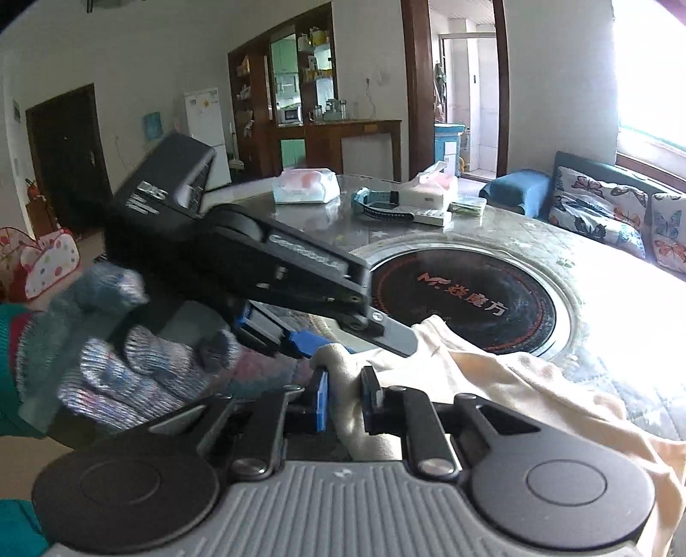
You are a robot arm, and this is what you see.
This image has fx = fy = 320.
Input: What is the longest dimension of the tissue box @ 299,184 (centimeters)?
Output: Approximately 13.9 centimeters.
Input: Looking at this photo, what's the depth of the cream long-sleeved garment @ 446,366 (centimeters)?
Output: About 21.5 centimeters.
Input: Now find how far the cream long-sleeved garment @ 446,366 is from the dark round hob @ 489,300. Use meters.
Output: It comes to 0.150 meters.
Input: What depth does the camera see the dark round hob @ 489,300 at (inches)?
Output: It's about 12.9 inches away.
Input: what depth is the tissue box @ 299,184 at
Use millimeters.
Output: Looks like 628 millimeters.
